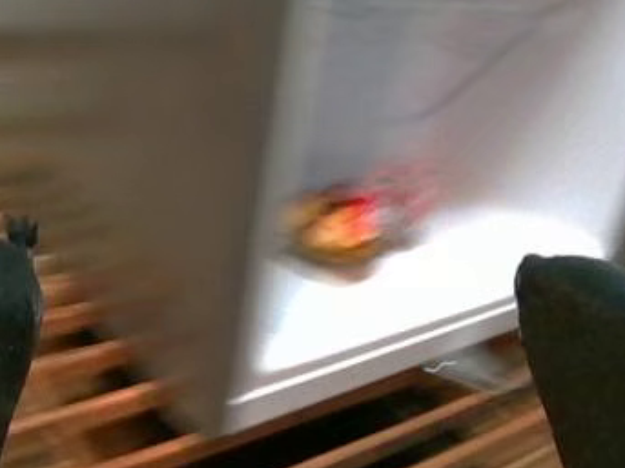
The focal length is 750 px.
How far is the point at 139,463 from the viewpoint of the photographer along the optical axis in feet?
1.168

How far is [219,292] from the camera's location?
0.352m

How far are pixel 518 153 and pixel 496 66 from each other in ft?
0.239

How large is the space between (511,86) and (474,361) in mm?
241

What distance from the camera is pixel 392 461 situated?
0.443 meters

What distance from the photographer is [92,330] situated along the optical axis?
47.3 cm

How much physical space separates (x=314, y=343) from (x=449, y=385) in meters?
0.111

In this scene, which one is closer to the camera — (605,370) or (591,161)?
(605,370)

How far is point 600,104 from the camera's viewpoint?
56.8cm

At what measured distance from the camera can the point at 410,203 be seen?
52.5cm

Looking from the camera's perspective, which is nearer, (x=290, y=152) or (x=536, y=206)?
(x=290, y=152)

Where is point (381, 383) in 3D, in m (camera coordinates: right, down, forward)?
(0.041, 0.090, 0.465)

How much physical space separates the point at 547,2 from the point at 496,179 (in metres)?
0.145

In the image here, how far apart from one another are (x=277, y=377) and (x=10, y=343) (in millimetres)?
314

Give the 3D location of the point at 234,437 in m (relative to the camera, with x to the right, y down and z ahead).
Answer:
(-0.042, 0.108, 0.397)

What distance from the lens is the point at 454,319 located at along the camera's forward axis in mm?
485

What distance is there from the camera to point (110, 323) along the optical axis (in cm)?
45.1

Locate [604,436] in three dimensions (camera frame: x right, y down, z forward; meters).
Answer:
(0.031, 0.022, 0.086)

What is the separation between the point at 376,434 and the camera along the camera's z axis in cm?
42.6

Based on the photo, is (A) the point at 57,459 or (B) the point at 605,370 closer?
(B) the point at 605,370

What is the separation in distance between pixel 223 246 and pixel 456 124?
1.178 ft

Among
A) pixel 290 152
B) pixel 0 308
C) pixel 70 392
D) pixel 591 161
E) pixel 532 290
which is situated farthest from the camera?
pixel 591 161

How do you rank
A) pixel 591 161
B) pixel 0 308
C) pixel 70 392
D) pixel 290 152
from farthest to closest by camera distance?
pixel 591 161, pixel 70 392, pixel 290 152, pixel 0 308
